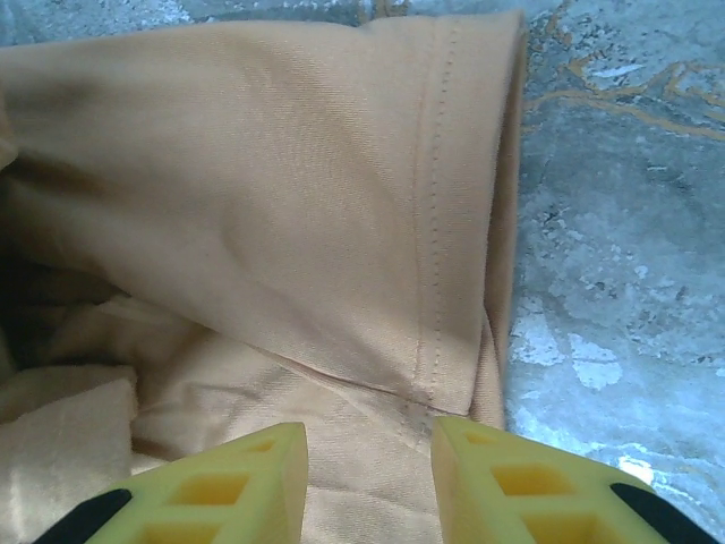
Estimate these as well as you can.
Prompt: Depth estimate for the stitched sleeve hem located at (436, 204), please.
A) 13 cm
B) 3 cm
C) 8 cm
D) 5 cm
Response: A

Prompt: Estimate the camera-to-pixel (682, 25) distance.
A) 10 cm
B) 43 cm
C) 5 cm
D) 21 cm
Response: A

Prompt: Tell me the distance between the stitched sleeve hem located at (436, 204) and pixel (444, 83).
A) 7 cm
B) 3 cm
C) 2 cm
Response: B

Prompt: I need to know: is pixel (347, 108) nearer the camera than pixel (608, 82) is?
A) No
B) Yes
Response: A

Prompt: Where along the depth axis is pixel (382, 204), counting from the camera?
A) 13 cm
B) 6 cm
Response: A

